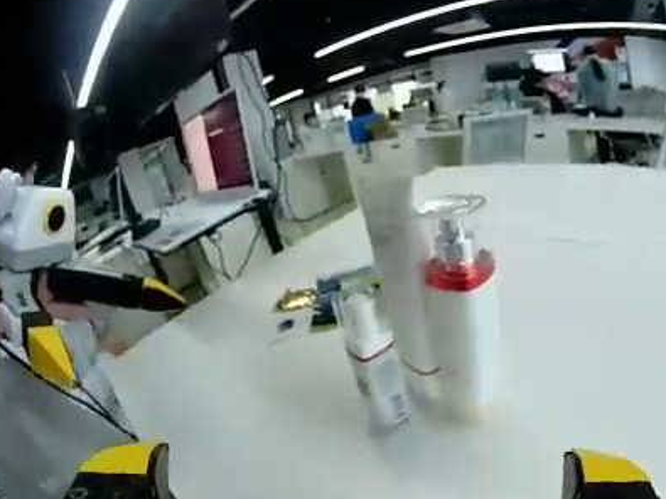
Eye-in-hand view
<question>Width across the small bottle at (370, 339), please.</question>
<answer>I'd estimate 3 cm.</answer>
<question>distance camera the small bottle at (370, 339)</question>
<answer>Looks like 23 cm.</answer>
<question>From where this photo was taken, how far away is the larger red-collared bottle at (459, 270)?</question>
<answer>It's about 20 cm away.</answer>
